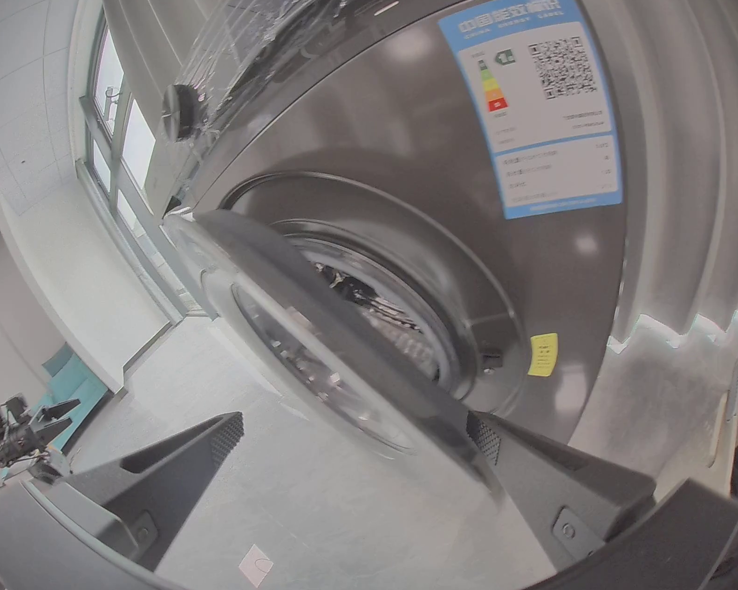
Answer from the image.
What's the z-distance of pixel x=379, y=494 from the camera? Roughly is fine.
I'd say 52 centimeters.

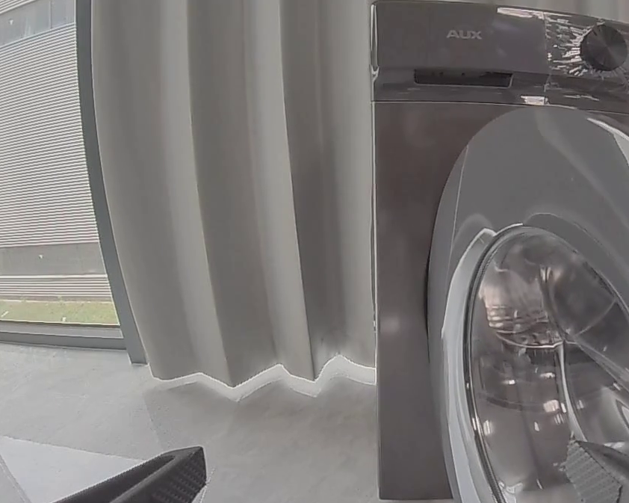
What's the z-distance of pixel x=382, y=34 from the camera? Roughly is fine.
I'd say 42 centimeters.

